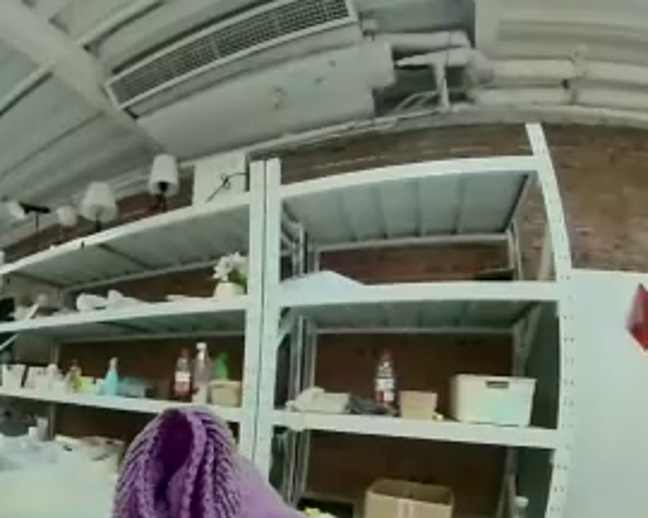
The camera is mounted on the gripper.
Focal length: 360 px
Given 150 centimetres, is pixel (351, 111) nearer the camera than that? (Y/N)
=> N.
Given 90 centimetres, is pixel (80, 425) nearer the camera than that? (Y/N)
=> N.
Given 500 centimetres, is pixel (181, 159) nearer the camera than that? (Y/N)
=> Y.
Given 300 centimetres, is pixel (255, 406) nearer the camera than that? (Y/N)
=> Y.
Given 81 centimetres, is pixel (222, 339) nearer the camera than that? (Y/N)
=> N.
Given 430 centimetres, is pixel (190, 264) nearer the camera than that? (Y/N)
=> Y.
